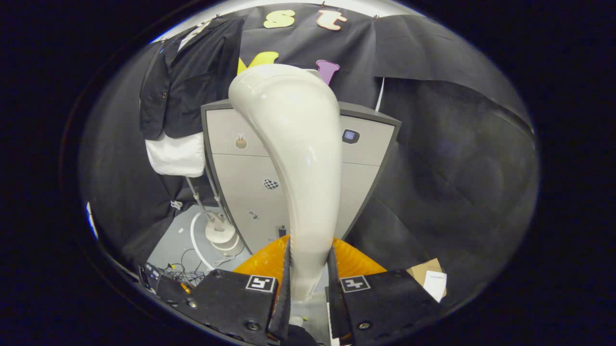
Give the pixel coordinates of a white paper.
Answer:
(433,281)

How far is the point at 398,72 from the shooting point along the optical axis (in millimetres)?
499

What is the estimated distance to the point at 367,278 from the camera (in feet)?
0.21

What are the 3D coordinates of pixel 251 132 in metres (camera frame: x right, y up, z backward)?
(-0.150, 0.123, -0.351)

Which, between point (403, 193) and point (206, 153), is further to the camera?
point (403, 193)

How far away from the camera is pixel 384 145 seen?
392 millimetres

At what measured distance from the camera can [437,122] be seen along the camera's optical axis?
0.46m

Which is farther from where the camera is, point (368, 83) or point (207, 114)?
point (368, 83)

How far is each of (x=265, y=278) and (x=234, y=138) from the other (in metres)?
0.39

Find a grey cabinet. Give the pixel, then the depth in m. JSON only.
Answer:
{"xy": [240, 168], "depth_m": 0.416}

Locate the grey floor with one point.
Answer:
(168, 245)

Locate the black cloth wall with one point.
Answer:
[457,158]

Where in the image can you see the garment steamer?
(298,168)

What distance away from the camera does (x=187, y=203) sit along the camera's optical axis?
1180mm

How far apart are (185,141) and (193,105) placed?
0.14 m

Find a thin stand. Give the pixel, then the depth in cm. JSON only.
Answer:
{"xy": [196, 195], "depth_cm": 67.3}

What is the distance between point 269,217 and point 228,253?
0.66 meters

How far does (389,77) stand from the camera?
22.65 inches

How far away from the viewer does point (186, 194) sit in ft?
3.76

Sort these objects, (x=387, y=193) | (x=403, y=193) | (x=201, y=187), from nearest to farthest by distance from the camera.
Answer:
1. (x=403, y=193)
2. (x=387, y=193)
3. (x=201, y=187)

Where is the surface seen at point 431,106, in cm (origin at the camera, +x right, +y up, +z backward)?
(52.7, 35.1, -45.6)

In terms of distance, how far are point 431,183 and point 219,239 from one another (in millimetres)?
1236

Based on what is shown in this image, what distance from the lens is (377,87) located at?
0.76m
